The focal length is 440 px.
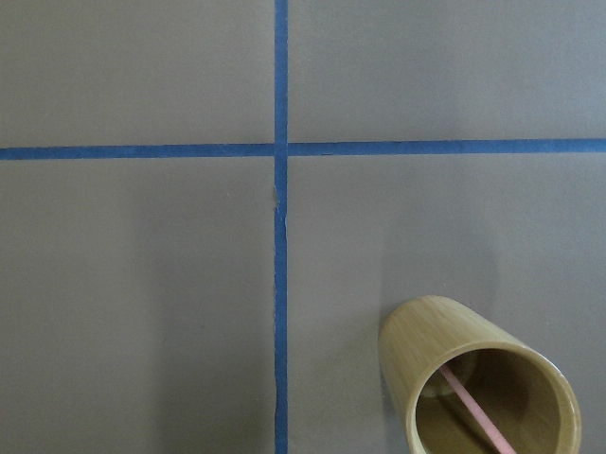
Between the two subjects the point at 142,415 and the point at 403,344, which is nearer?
the point at 403,344

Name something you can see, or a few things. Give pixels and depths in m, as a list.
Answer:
- chopstick [469,402]: 0.257 m
- bamboo cup [431,341]: 0.238 m

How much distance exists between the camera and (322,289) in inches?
13.48

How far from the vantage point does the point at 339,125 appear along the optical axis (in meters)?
0.339

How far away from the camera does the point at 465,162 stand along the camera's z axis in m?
0.335

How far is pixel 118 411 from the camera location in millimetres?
352

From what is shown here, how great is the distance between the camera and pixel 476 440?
26.7 centimetres

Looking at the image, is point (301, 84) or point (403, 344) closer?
point (403, 344)

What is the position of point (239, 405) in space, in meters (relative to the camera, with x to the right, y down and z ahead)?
(-0.052, 0.143, 0.347)

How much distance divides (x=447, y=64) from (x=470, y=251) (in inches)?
5.66

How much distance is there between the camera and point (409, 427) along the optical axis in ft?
0.707

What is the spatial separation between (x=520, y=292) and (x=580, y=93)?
158 mm

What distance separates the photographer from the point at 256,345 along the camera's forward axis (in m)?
0.346

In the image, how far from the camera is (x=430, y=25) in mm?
334

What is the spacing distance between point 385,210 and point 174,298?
0.591 ft

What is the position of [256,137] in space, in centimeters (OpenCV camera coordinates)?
(-3.8, -6.9, 34.2)

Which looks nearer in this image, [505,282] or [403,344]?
[403,344]

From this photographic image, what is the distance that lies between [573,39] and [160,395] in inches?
16.64
